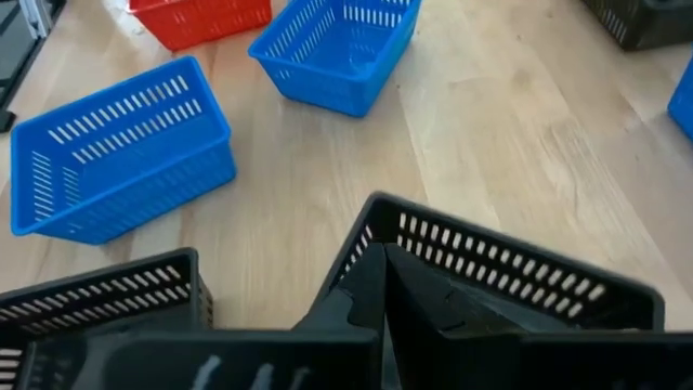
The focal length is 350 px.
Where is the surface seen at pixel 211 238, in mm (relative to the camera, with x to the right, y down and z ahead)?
(-104, 31, 268)

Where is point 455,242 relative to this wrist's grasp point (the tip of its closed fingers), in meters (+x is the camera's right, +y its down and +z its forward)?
(0.054, 0.008, 0.104)

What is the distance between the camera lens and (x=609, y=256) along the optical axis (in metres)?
0.231

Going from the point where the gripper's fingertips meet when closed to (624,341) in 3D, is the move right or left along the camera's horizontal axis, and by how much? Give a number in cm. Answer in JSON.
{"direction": "right", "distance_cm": 1.7}

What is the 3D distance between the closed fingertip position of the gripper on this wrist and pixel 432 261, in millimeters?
131

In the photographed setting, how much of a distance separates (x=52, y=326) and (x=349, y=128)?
258 millimetres

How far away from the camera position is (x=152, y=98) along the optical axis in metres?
0.304

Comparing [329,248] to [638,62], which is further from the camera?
[638,62]

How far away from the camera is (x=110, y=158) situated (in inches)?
12.48

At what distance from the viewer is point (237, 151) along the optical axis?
0.311m

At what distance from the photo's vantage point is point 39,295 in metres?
0.205

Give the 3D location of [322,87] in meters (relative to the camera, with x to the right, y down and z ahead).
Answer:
(-0.022, -0.092, 0.293)

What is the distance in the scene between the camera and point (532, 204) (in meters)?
0.256

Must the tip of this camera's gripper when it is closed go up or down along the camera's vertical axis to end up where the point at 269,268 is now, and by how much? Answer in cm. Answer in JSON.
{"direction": "down", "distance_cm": 3.1}

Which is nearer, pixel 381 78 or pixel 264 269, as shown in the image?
pixel 264 269

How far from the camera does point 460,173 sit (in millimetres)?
276

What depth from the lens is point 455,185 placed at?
0.886ft

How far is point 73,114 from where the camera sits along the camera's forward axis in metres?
0.285

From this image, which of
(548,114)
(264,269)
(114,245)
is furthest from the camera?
(548,114)

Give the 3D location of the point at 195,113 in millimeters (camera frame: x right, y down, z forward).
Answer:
(-144, -80, 329)

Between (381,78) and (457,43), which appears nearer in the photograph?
(381,78)

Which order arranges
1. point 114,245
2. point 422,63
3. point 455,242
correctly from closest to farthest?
point 455,242, point 114,245, point 422,63

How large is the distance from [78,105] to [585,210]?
0.398 m

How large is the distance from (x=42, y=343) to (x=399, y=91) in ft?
1.103

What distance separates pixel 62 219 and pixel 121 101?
118 millimetres

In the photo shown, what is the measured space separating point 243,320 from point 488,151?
0.737 feet

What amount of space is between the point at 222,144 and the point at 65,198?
0.145 m
